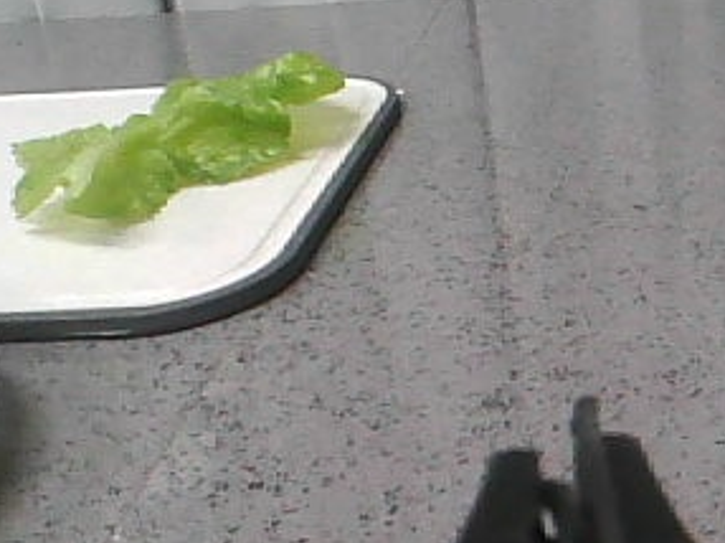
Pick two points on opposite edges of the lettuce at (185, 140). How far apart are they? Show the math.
True size: about 13.4 cm
Opposite edges: (13, 208), (344, 78)
Apparent size = sqrt((344 - 13)^2 + (208 - 78)^2) = 356 px
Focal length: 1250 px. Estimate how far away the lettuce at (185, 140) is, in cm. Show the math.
Distance from the camera = focal length * true size / apparent size = 1250 * 13.4 / 356 = 47.1 cm
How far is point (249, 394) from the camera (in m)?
0.346
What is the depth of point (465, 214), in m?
0.450
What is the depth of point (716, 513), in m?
0.279
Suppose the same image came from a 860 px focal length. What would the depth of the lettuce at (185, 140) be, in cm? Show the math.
Distance from the camera = focal length * true size / apparent size = 860 * 13.4 / 356 = 32.4 cm
